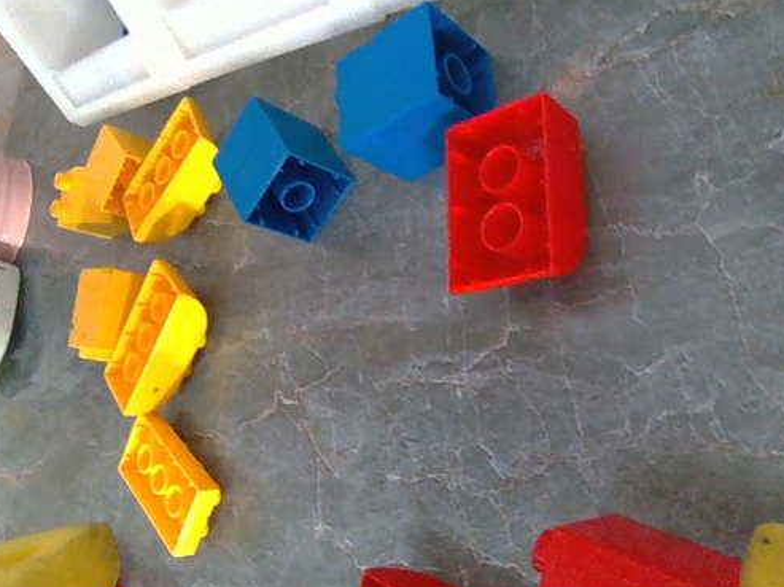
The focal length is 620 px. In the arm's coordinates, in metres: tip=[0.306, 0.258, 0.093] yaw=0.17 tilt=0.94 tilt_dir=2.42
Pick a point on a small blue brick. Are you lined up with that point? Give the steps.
Small blue brick: at (420, 78)
Going straight down, the gripper lands at: (575, 531)
Error right in the image ≈ -0.037 m
Error up in the image ≈ 0.118 m
Image right, in the arm's axes = (cos(yaw), sin(yaw)) = (cos(0.17), sin(0.17)) = (0.986, 0.169)
Image up, in the arm's axes = (-sin(yaw), cos(yaw)) = (-0.169, 0.986)
Move = error right * image right + error up * image up = -0.037 * (0.986, 0.169) + 0.118 * (-0.169, 0.986) = (-0.056, 0.110) m
Goal = tip + move = (0.306, 0.258) + (-0.056, 0.110) = (0.250, 0.368) m
Distance to move = sqrt((-0.056)^2 + 0.110^2) = 0.123 m
Lined up (within 0.02 m)? 0.123 >= 0.02, so no
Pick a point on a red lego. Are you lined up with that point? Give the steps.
Red lego: at (516, 166)
Going straight down, the gripper lands at: (575, 531)
Error right in the image ≈ -0.017 m
Error up in the image ≈ 0.090 m
Image right, in the arm's axes = (cos(yaw), sin(yaw)) = (cos(0.17), sin(0.17)) = (0.986, 0.169)
Image up, in the arm's axes = (-sin(yaw), cos(yaw)) = (-0.169, 0.986)
Move = error right * image right + error up * image up = -0.017 * (0.986, 0.169) + 0.090 * (-0.169, 0.986) = (-0.032, 0.086) m
Goal = tip + move = (0.306, 0.258) + (-0.032, 0.086) = (0.274, 0.344) m
Distance to move = sqrt((-0.032)^2 + 0.086^2) = 0.092 m
Lined up (within 0.02 m)? 0.092 >= 0.02, so no
